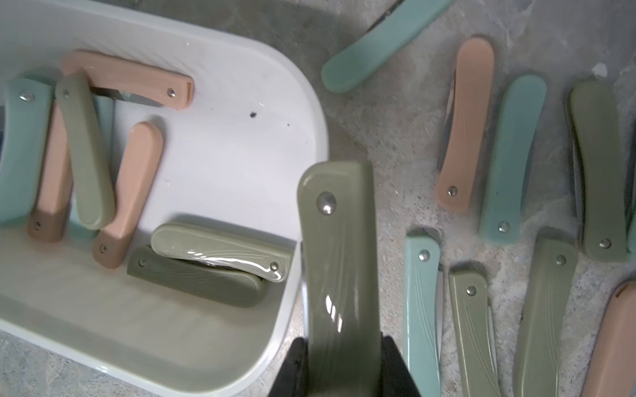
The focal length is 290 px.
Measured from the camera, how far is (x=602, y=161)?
15.7 centimetres

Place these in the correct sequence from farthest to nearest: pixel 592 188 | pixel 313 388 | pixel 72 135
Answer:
pixel 72 135 → pixel 592 188 → pixel 313 388

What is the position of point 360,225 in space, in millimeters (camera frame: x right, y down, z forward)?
(14, 7, 88)

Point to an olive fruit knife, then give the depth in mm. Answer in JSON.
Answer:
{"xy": [337, 272], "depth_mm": 87}

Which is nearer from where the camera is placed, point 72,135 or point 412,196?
point 412,196

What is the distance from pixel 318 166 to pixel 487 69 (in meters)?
0.143

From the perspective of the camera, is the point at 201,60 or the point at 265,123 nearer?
the point at 201,60

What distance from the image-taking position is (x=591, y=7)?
0.526 ft

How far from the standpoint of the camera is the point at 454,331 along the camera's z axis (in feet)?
0.592

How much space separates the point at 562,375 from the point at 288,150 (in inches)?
8.66

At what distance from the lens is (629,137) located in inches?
6.31

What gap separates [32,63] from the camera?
0.220m

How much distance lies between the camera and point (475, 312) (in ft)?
0.573

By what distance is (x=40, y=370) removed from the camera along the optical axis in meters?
0.237

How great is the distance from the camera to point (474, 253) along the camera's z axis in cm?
17.9

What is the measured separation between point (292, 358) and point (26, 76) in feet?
0.886

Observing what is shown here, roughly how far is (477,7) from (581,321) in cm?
19.4

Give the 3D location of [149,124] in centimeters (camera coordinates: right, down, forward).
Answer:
(-11.6, -4.8, 20.5)
